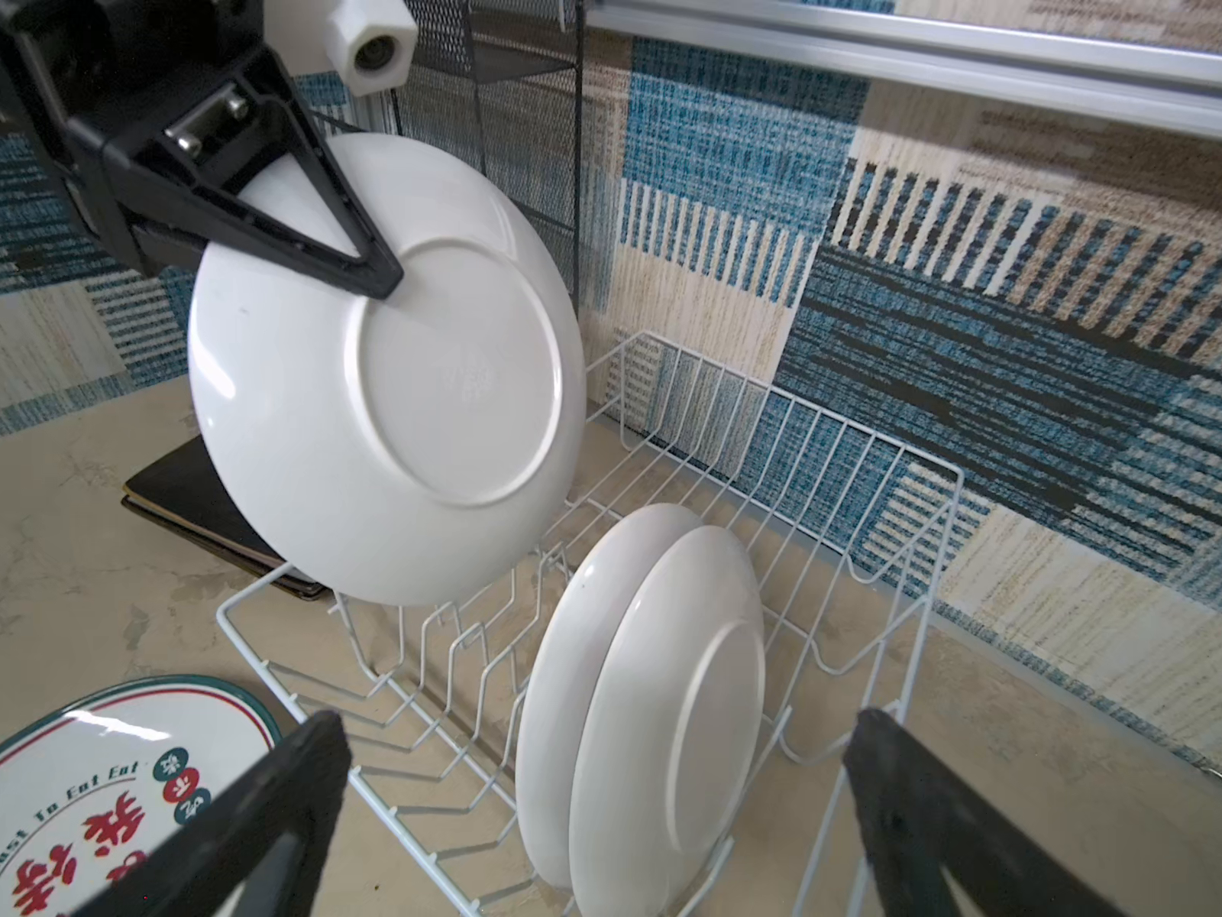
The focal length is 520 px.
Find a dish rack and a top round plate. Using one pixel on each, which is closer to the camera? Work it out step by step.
Dish rack: pixel (838, 504), depth ≈ 52.2 cm
Top round plate: pixel (390, 422), depth ≈ 20.1 cm
Compare the depths: 20.1 < 52.2
Closer: top round plate
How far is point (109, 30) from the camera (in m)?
0.139
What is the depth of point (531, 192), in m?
0.616
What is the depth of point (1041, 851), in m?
0.063
